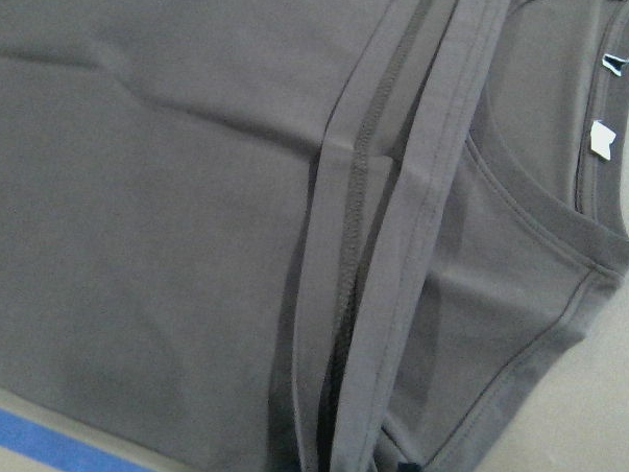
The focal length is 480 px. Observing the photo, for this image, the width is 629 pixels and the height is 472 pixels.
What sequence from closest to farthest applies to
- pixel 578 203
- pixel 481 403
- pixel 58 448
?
pixel 58 448, pixel 481 403, pixel 578 203

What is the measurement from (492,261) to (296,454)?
0.12 m

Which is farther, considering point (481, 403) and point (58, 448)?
point (481, 403)

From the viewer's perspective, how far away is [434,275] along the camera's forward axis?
0.683ft

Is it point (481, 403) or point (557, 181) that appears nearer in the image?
point (481, 403)

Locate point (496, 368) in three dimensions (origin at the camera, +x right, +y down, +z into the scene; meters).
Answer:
(0.074, 0.054, 0.199)

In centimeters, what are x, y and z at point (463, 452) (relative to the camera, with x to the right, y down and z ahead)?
(5.7, 8.3, 18.6)

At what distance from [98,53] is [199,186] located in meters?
0.08

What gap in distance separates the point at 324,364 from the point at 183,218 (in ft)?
0.27

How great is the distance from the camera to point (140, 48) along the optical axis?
0.22m

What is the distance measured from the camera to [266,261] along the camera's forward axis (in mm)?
196

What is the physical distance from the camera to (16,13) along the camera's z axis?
0.21 meters

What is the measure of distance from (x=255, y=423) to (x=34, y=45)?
0.603 feet

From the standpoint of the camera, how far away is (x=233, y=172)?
0.21 meters

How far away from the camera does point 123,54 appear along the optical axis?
21.4 centimetres

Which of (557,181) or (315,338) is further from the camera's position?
(557,181)

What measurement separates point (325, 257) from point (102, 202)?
0.09 metres

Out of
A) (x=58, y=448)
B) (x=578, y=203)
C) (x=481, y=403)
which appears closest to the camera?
(x=58, y=448)

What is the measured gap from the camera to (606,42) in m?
0.28

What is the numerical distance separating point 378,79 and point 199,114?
8.9 centimetres

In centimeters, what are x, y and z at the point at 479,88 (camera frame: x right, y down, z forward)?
(8.4, -7.5, 24.5)

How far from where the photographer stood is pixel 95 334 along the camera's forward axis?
0.17m

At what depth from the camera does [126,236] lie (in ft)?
0.62
